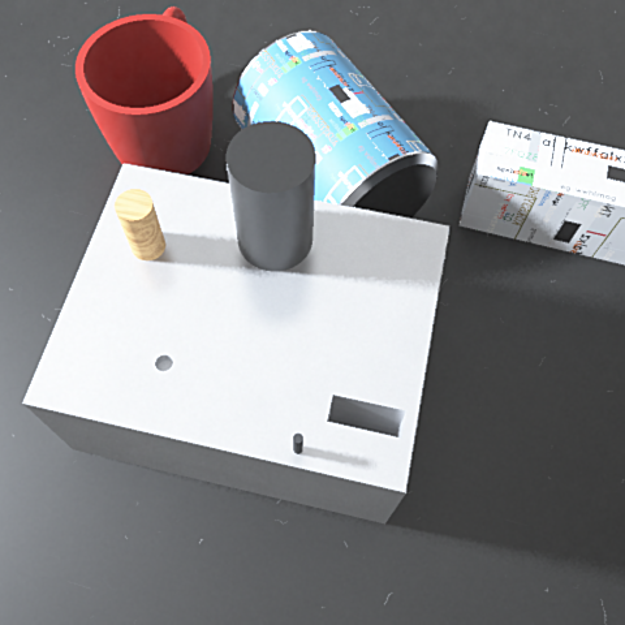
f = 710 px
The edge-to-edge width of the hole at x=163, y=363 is 0.8cm.
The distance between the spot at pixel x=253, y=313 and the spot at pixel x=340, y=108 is 12.7cm.
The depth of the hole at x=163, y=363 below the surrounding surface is 0.6cm.
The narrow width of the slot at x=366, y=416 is 1.2cm.
